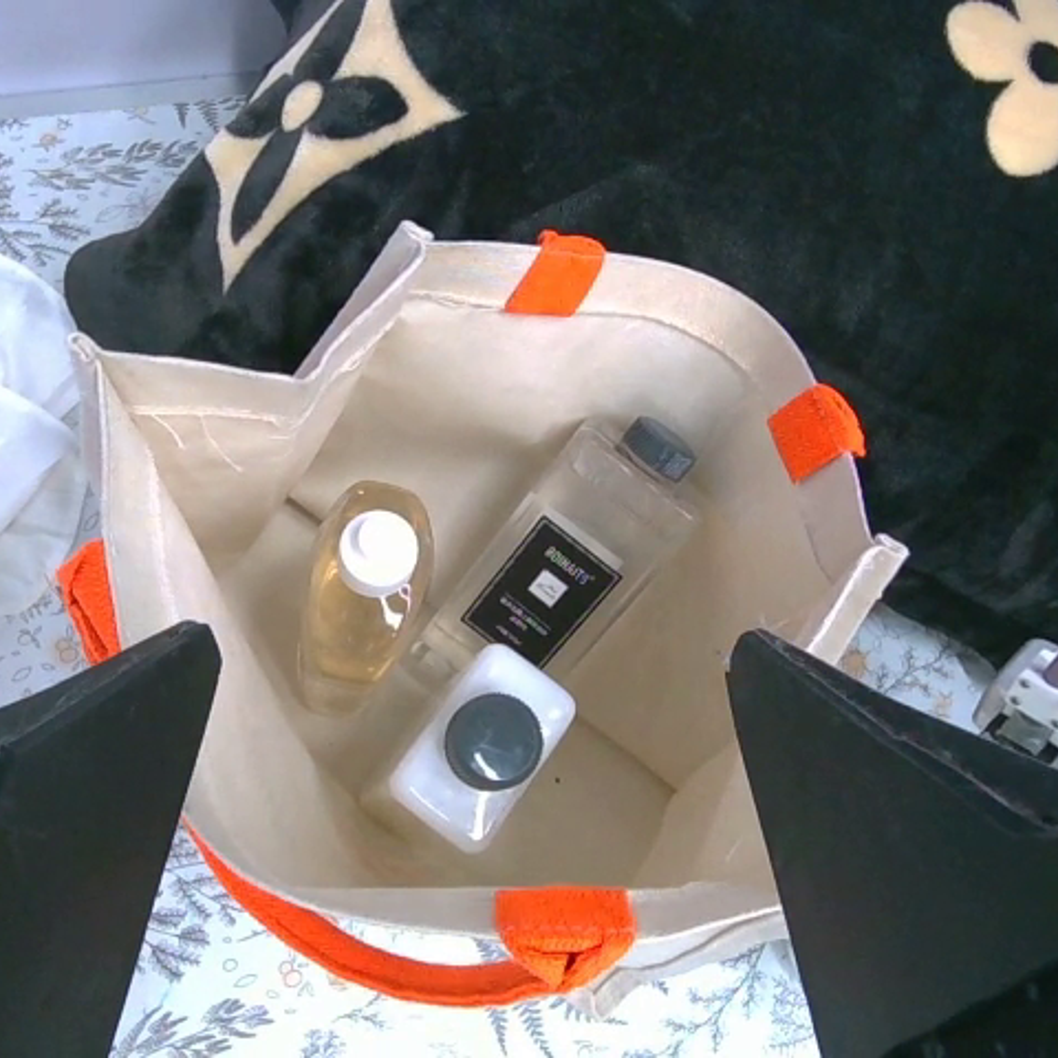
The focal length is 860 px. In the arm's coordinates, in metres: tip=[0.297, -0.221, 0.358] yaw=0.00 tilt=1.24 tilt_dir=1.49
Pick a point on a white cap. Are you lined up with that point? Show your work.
White cap: at (378, 556)
Where the gripper would land if lowered straight down: (322, 790)
Offset right in the image ≈ 0.004 m
Offset up in the image ≈ 0.072 m
Image right, in the arm's axes = (cos(yaw), sin(yaw)) = (cos(0.00), sin(0.00)) = (1.000, 0.000)
Image up, in the arm's axes = (-sin(yaw), cos(yaw)) = (0.000, 1.000)
Move = offset right × image right + offset up × image up = 0.004 × (1.000, 0.000) + 0.072 × (0.000, 1.000) = (0.004, 0.072) m
New position = tip + move = (0.297, -0.221) + (0.004, 0.072) = (0.301, -0.149) m
Distance to move = √(0.004² + 0.072²) = 0.072 m
Lined up (within 0.02 m)? 0.072 ≥ 0.02, so no
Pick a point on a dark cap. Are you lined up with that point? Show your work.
Dark cap: at (651, 441)
Where the gripper would land if lowered straight down: (322, 790)
Offset right in the image ≈ 0.136 m
Offset up in the image ≈ 0.154 m
Image right, in the arm's axes = (cos(yaw), sin(yaw)) = (cos(0.00), sin(0.00)) = (1.000, 0.000)
Image up, in the arm's axes = (-sin(yaw), cos(yaw)) = (0.000, 1.000)
Move = offset right × image right + offset up × image up = 0.136 × (1.000, 0.000) + 0.154 × (0.000, 1.000) = (0.136, 0.154) m
New position = tip + move = (0.297, -0.221) + (0.136, 0.154) = (0.433, -0.067) m
Distance to move = √(0.136² + 0.154²) = 0.205 m
Lined up (within 0.02 m)? 0.205 ≥ 0.02, so no
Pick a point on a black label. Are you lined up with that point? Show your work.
Black label: at (545, 594)
Where the gripper would land if lowered straight down: (322, 790)
Offset right in the image ≈ 0.099 m
Offset up in the image ≈ 0.090 m
Image right, in the arm's axes = (cos(yaw), sin(yaw)) = (cos(0.00), sin(0.00)) = (1.000, 0.000)
Image up, in the arm's axes = (-sin(yaw), cos(yaw)) = (0.000, 1.000)
Move = offset right × image right + offset up × image up = 0.099 × (1.000, 0.000) + 0.090 × (0.000, 1.000) = (0.099, 0.090) m
New position = tip + move = (0.297, -0.221) + (0.099, 0.090) = (0.396, -0.131) m
Distance to move = √(0.099² + 0.090²) = 0.134 m
Lined up (within 0.02 m)? 0.134 ≥ 0.02, so no
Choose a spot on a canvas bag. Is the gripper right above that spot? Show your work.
Canvas bag: at (461, 364)
Where the gripper would land if lowered straight down: (322, 790)
Offset right in the image ≈ 0.037 m
Offset up in the image ≈ 0.165 m
Image right, in the arm's axes = (cos(yaw), sin(yaw)) = (cos(0.00), sin(0.00)) = (1.000, 0.000)
Image up, in the arm's axes = (-sin(yaw), cos(yaw)) = (0.000, 1.000)
Move = offset right × image right + offset up × image up = 0.037 × (1.000, 0.000) + 0.165 × (0.000, 1.000) = (0.037, 0.165) m
New position = tip + move = (0.297, -0.221) + (0.037, 0.165) = (0.334, -0.056) m
Distance to move = √(0.037² + 0.165²) = 0.169 m
Lined up (within 0.02 m)? 0.169 ≥ 0.02, so no
